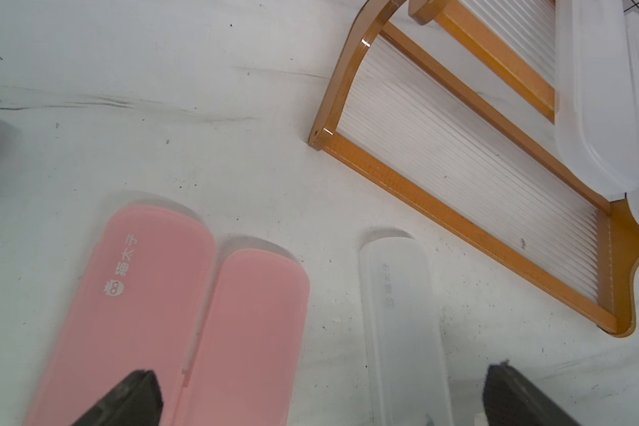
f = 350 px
remaining stroke from fingertips to the pink case at [131, 322] (m): 0.11
L/R offset from the jaws to the pink case at [131, 322] (m; use signs: + is left): +0.12
